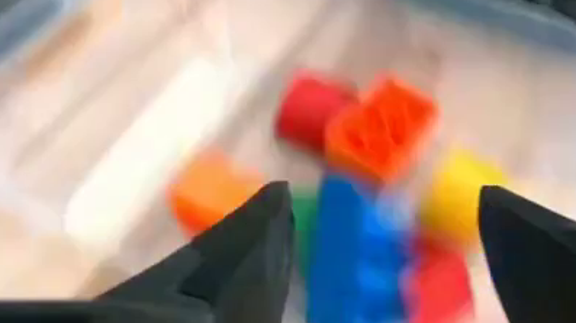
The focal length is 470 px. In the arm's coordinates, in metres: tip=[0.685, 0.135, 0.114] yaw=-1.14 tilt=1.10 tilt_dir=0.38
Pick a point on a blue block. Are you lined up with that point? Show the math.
Blue block: at (360, 249)
Going straight down, the gripper lands at: (362, 305)
Error right in the picture ≈ -0.001 m
Error up in the picture ≈ 0.017 m
Picture right, in the arm's axes = (cos(yaw), sin(yaw)) = (cos(-1.14), sin(-1.14)) = (0.418, -0.909)
Picture up, in the arm's axes = (-sin(yaw), cos(yaw)) = (0.909, 0.418)
Move = error right × picture right + error up × picture up = -0.001 × (0.418, -0.909) + 0.017 × (0.909, 0.418) = (0.015, 0.008) m
Target = tip + move = (0.685, 0.135) + (0.015, 0.008) = (0.700, 0.143) m
Distance to move = √(0.015² + 0.008²) = 0.017 m
Lined up (within 0.02 m)? 0.017 < 0.02, so yes
